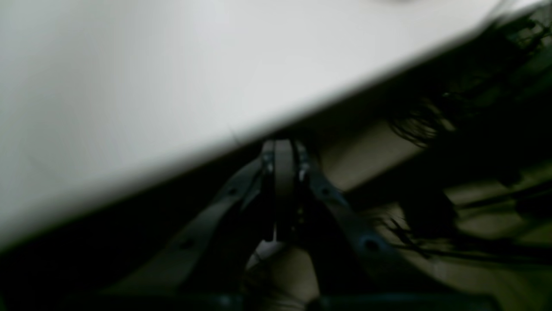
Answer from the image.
Given the spot at pixel (175,284) and the spot at pixel (284,13), return the one farther from the camera.

the spot at pixel (284,13)

distance from camera to the spot at pixel (158,43)? (in cm) Roughly is fine.

14 centimeters

Identify whichever of the spot at pixel (147,39) and the spot at pixel (152,282) lies farther from the camera.

the spot at pixel (147,39)

